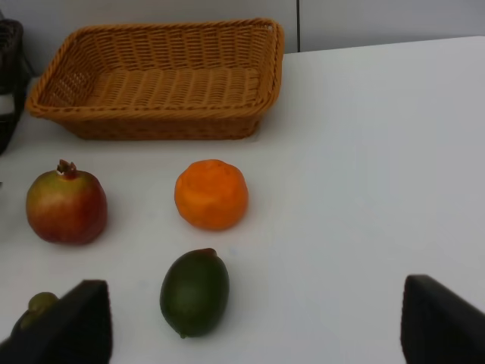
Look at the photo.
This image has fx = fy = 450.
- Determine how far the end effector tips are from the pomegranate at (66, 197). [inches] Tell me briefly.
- About 13.7 inches.
